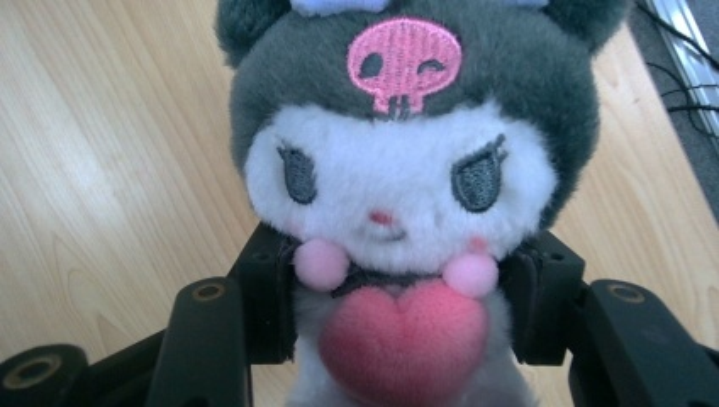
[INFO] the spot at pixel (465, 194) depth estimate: 2.7 in
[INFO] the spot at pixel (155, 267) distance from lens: 11.5 in
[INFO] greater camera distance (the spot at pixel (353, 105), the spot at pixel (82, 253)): The spot at pixel (82, 253)
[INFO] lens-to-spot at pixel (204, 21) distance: 11.4 in
